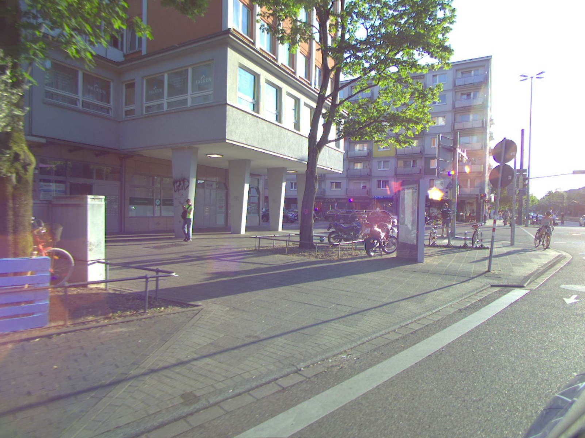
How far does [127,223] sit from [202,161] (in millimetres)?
5804

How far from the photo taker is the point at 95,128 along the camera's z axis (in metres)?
16.6

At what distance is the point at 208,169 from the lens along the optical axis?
2335 centimetres

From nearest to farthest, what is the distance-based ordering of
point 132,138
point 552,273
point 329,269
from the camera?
1. point 329,269
2. point 552,273
3. point 132,138

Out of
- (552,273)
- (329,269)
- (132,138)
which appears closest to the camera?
(329,269)

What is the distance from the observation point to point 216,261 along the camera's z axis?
32.0 feet

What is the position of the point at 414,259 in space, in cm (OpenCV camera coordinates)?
(351, 113, 1066)

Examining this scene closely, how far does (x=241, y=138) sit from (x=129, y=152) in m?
5.80

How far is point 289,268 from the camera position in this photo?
28.5ft

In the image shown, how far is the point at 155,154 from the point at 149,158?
1.38ft

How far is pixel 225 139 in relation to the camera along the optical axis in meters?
14.6

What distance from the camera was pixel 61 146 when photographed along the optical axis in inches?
607

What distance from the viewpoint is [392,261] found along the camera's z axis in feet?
33.4

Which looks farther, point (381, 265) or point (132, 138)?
point (132, 138)

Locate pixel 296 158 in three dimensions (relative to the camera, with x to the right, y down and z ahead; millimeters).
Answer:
(213, -3233, 20043)

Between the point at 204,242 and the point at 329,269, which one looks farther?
the point at 204,242

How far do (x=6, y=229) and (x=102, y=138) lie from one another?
13.9 m

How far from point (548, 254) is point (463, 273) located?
17.8ft

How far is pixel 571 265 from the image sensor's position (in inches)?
411

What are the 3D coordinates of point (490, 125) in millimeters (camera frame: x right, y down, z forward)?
(29760, -13638, 55925)

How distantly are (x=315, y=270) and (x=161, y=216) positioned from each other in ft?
46.9

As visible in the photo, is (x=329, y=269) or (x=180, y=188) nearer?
(x=329, y=269)

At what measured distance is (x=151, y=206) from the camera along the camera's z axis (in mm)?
19732
